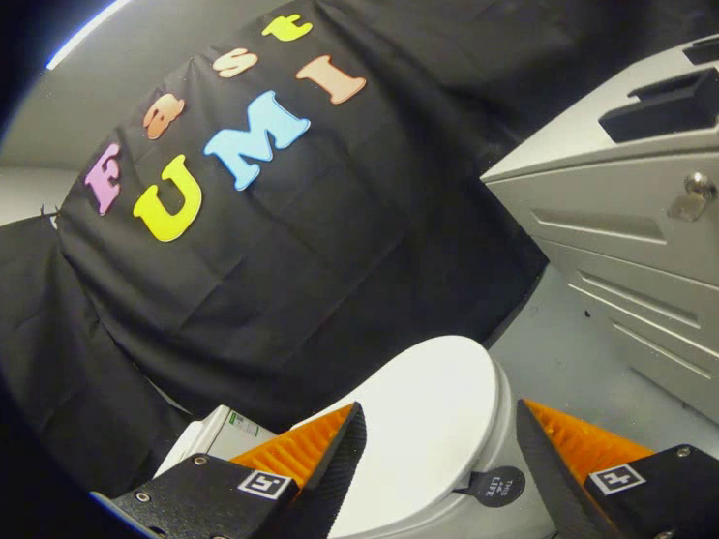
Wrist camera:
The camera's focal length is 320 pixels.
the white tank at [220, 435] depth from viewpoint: 51 cm
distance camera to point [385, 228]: 112 cm
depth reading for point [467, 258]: 116 cm
